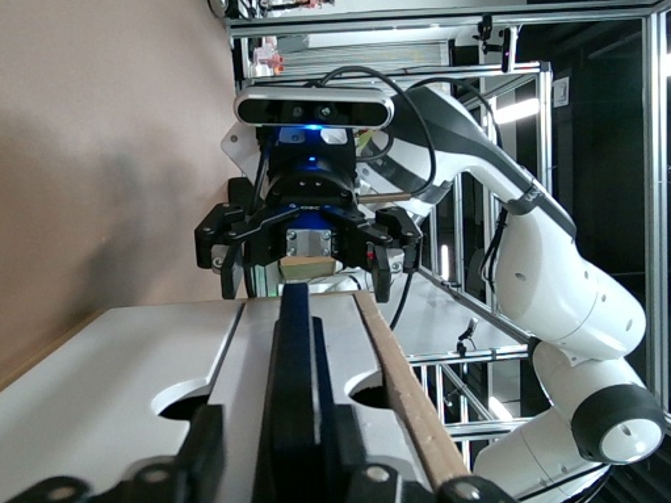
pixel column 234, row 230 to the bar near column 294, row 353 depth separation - 17 cm
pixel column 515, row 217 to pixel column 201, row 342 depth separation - 31 cm
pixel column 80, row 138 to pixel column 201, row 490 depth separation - 24 cm
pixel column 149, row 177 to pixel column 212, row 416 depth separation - 39 cm
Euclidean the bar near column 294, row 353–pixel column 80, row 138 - 28 cm
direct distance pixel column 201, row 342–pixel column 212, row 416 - 14 cm
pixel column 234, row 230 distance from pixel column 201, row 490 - 24 cm
